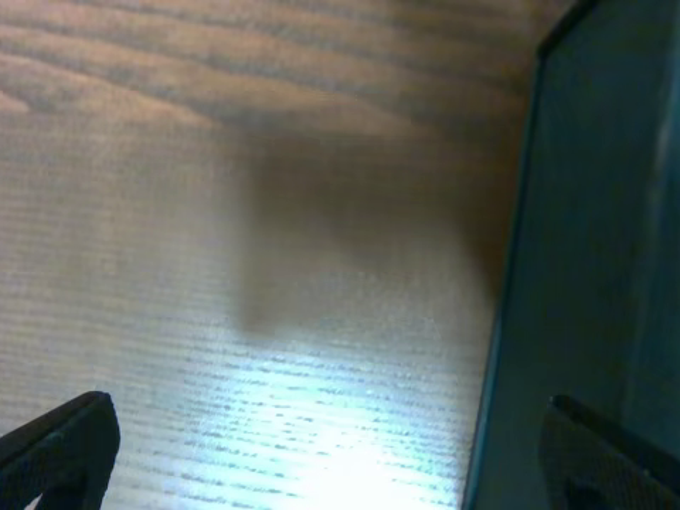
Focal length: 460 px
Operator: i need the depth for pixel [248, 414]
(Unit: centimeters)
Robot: 17 centimeters
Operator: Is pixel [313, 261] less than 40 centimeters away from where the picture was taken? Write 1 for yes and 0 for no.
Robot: 1
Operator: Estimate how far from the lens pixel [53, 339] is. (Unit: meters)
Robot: 0.18 meters
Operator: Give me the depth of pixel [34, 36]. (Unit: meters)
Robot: 0.18 meters
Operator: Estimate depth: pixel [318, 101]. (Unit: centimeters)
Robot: 17 centimeters
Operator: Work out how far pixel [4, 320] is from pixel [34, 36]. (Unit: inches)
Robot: 4 inches
